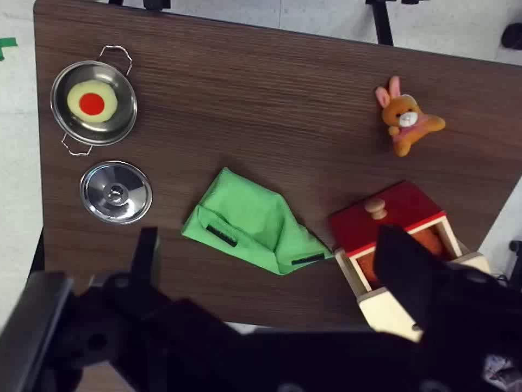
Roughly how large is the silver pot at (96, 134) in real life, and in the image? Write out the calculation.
Real size ≈ 9.8 cm
Opposite edges: (55, 118), (131, 85)
Apparent size = √((131 - 55)² + (118 - 85)²) = 83 px
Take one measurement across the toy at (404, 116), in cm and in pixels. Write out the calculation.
Real size ≈ 6.9 cm
Opposite edges: (386, 89), (420, 138)
Apparent size = √((420 - 386)² + (138 - 89)²) = 60 px
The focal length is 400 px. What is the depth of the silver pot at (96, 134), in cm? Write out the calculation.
Depth = focal length · real size / apparent size = 400 · 9.8 / 83 = 47.2 cm
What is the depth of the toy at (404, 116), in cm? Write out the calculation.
Depth = focal length · real size / apparent size = 400 · 6.9 / 60 = 46.0 cm
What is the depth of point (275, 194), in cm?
52.1
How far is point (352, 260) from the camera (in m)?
0.477
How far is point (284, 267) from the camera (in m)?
0.564
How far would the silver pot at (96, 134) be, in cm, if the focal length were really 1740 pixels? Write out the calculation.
Depth = focal length · real size / apparent size = 1740 · 9.8 / 83 = 205.4 cm
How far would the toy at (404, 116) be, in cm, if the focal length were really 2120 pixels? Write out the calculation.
Depth = focal length · real size / apparent size = 2120 · 6.9 / 60 = 243.8 cm
